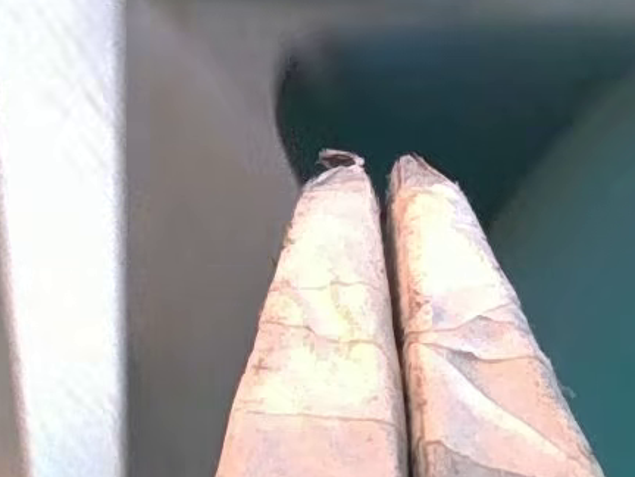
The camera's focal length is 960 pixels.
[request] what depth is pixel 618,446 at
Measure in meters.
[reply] 0.346 meters
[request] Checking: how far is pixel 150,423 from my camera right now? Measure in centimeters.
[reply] 110.2 centimeters
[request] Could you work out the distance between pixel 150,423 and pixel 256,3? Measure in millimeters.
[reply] 1168 millimeters
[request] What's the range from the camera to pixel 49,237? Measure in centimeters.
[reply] 31.5 centimeters
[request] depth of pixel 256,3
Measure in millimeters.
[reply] 2026 millimeters
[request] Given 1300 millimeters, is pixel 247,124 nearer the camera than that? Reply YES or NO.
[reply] NO
